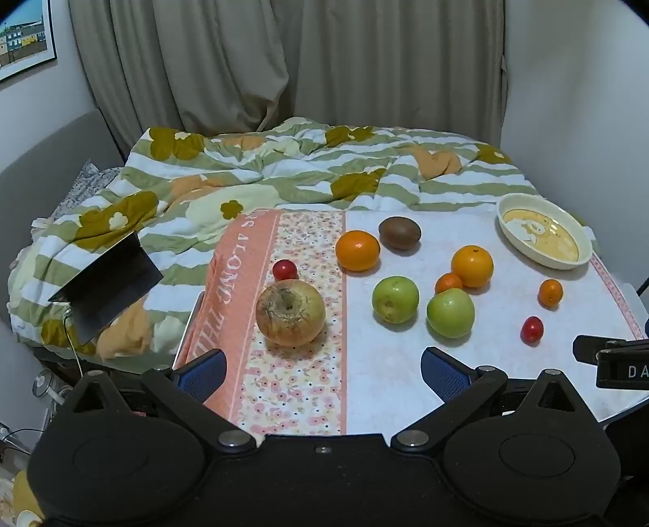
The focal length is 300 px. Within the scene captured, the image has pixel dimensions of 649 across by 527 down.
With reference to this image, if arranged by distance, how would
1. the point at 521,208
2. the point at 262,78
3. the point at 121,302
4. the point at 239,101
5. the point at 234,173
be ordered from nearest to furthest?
the point at 521,208 → the point at 121,302 → the point at 234,173 → the point at 262,78 → the point at 239,101

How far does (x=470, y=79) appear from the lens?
3.851 feet

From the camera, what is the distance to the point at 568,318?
1.047ft

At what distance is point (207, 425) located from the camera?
6.4 cm

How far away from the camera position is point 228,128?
1.312m

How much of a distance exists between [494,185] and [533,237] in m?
0.585

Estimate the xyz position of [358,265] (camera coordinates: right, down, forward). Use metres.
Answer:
(0.045, -0.022, 0.388)

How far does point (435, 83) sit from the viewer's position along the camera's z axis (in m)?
1.219

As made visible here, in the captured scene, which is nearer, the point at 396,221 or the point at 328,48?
the point at 396,221

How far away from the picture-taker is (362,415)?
0.271 m

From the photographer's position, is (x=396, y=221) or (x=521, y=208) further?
(x=521, y=208)

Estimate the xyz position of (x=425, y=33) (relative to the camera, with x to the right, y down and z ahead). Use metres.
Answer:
(0.482, -1.188, 1.013)

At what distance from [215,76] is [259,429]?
1455 mm

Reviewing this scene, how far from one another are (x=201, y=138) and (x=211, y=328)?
0.997 m

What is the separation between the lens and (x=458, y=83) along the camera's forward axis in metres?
1.214

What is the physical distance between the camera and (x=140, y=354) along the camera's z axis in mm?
627

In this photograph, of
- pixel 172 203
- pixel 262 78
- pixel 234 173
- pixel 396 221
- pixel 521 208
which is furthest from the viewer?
pixel 262 78

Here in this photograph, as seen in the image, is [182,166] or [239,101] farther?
[239,101]

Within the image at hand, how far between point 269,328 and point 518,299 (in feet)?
1.068

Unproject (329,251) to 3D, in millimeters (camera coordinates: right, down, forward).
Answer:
(8, -44, 435)

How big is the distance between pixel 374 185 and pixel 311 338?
669mm

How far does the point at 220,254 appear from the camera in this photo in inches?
16.67

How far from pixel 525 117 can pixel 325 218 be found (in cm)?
123.7
